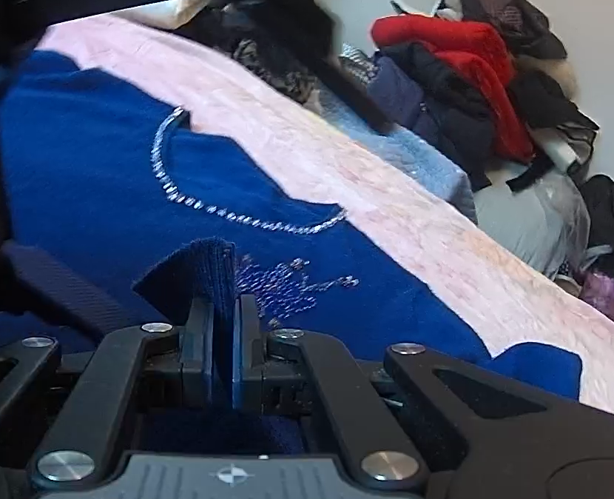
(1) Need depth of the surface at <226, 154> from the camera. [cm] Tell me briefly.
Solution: About 44 cm from the camera.
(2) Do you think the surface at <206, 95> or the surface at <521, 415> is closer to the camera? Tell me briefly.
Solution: The surface at <521, 415>, by the look of it.
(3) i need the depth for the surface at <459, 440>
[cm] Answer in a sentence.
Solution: That's 7 cm.
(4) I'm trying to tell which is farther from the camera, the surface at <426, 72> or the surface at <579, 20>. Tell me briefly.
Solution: Farther: the surface at <579, 20>
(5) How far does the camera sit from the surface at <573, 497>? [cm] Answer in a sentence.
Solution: It's about 5 cm away.
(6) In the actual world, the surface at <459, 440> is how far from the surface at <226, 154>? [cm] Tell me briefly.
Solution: Around 40 cm.
